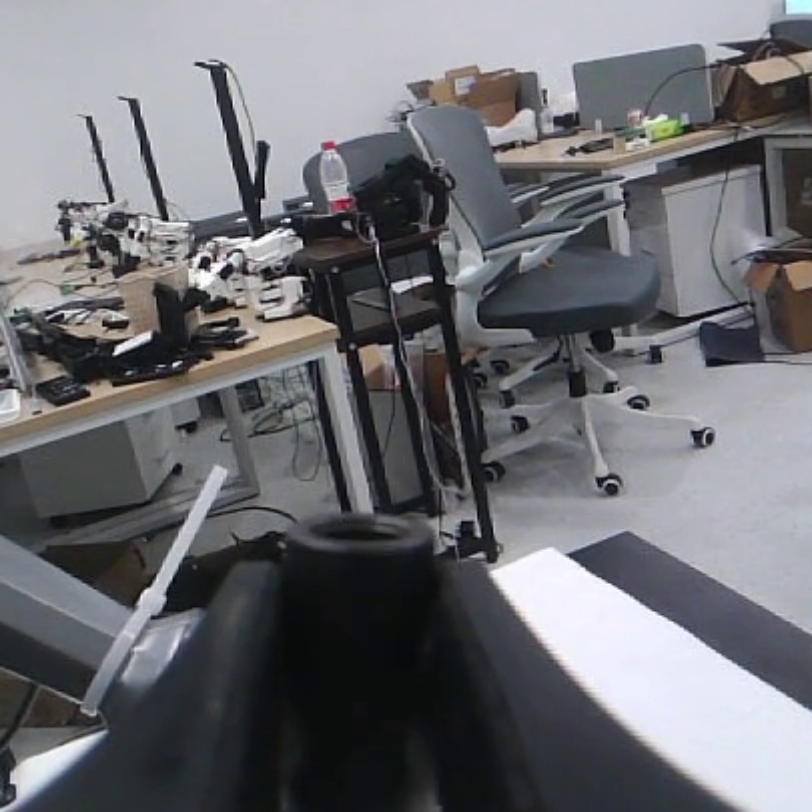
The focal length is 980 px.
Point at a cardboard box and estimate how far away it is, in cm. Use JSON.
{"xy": [808, 297], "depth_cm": 327.9}
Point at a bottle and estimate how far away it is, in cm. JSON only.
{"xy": [333, 171], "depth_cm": 240.2}
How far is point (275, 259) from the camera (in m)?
2.140
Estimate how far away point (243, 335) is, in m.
2.012
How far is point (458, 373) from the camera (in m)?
2.448
